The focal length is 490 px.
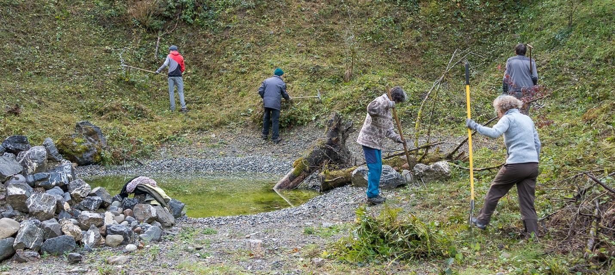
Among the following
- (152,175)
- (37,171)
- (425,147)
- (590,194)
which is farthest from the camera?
(152,175)

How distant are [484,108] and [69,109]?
10.9m

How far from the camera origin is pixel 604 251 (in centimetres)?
402

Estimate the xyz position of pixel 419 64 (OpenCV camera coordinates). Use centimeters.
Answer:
(366, -239, 1614)

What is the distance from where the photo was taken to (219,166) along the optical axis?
436 inches

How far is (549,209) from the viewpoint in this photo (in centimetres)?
534

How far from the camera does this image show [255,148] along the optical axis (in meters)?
12.6

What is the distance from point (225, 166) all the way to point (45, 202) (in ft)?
17.6

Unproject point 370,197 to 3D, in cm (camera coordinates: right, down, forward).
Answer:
(89, 84, 688)

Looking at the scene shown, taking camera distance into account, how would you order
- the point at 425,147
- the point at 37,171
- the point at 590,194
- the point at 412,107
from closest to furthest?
the point at 590,194
the point at 37,171
the point at 425,147
the point at 412,107

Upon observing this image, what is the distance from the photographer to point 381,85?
44.1 ft

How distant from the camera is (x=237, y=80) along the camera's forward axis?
51.5 feet

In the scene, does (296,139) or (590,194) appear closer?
(590,194)

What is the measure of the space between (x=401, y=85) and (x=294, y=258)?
9667mm

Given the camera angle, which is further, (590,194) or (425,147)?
(425,147)

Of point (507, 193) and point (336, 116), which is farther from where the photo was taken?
point (336, 116)

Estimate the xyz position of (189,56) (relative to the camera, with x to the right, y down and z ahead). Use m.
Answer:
(-4.12, -2.82, 17.09)

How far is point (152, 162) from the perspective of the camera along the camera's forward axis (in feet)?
37.1

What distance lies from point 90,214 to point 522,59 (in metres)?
7.51

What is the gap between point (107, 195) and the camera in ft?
21.4

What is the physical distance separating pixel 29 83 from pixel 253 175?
8010 mm

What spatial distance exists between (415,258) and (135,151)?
28.3ft

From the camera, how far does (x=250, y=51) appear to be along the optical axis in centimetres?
1655
